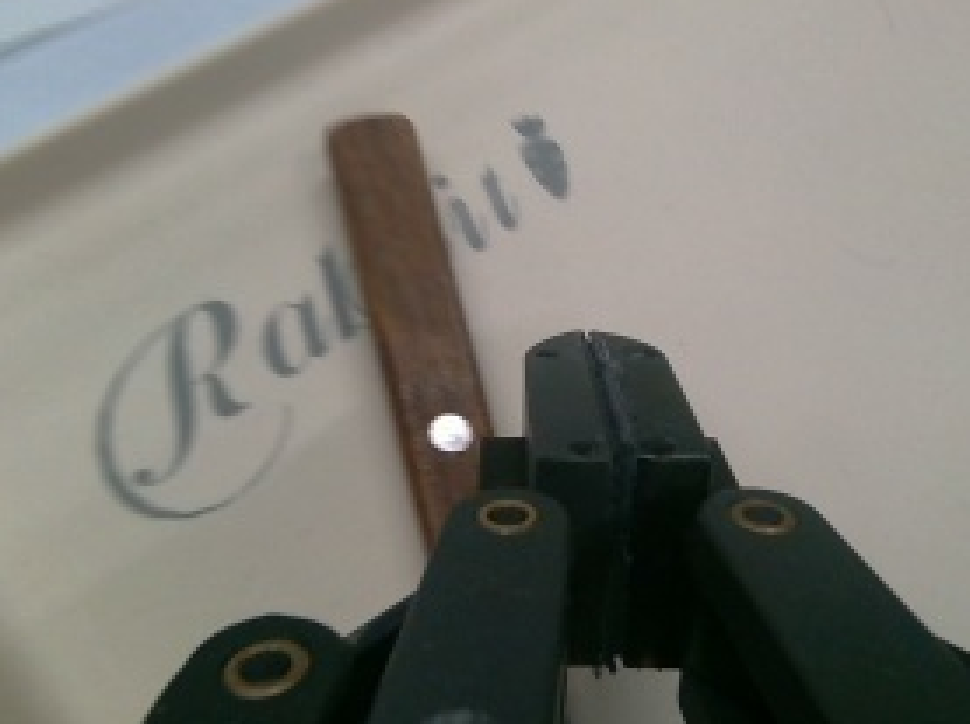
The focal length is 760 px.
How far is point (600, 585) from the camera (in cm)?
8.3
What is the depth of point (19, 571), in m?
0.109
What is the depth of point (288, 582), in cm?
11.3
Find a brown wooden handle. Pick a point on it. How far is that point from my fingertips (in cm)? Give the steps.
Where the fingertips would meet: pixel (579, 402), depth ≈ 11.2 cm
Brown wooden handle: pixel (404, 299), depth ≈ 12.7 cm
Forward = object depth − fingertip depth = 12.7 − 11.2 = 1.5 cm
Right of the fingertips ≈ -2.8 cm
Down from the fingertips ≈ -1.7 cm
Total distance = √(forward² + right² + down²) = √(1.5² + (-2.8)² + (-1.7)²) = 3.6 cm
